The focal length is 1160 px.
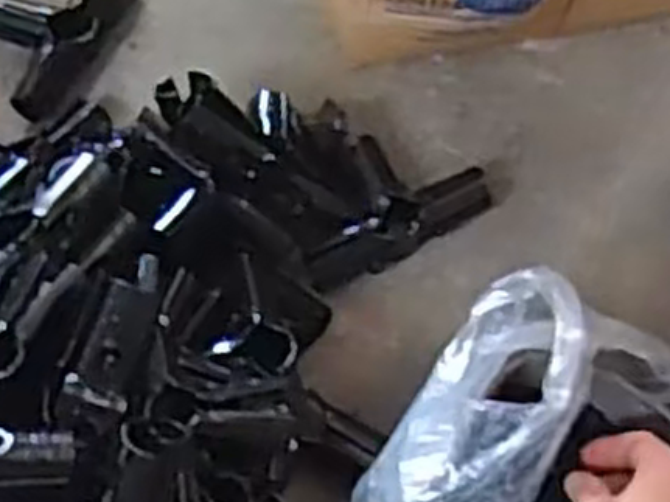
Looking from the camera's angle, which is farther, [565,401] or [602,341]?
[602,341]

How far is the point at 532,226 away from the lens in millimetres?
791

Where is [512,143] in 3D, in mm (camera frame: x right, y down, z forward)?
(126, -76, 826)

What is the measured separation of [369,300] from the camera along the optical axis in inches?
30.50

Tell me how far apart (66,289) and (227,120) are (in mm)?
173

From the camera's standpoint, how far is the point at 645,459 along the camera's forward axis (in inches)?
23.83

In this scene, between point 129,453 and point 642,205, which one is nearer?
point 129,453

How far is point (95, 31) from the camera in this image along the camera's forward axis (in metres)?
0.84

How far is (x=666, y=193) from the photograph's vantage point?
0.82 meters

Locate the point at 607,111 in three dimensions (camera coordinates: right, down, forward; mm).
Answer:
(199, -102, 846)

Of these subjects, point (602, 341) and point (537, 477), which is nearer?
point (537, 477)

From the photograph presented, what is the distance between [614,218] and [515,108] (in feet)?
0.37

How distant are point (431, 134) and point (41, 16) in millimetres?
290

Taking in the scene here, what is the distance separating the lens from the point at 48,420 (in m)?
0.59

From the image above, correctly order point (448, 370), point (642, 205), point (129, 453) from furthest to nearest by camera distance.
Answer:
point (642, 205), point (448, 370), point (129, 453)

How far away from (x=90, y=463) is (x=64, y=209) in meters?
0.16

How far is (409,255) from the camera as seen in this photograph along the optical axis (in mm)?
788

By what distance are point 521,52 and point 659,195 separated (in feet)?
0.50

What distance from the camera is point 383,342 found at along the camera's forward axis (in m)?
0.76

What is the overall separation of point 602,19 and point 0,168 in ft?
1.41

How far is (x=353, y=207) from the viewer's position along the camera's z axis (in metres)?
0.77

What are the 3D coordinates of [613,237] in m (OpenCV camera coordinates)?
(0.190, -0.010, 0.789)

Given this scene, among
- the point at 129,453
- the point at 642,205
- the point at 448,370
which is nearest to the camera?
the point at 129,453
